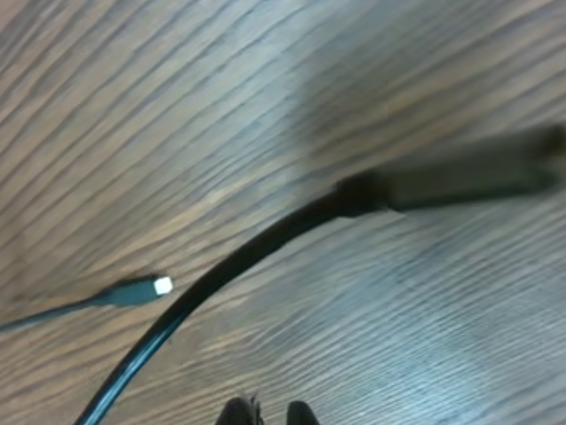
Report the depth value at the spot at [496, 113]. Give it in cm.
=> ~22.1 cm
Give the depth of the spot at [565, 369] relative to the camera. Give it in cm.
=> ~25.3 cm
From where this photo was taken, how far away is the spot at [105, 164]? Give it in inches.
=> ~9.8 in
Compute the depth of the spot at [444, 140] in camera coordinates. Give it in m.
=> ~0.227 m
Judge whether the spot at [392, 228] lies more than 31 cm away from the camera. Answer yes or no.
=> no
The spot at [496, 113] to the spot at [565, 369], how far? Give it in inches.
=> ~5.2 in
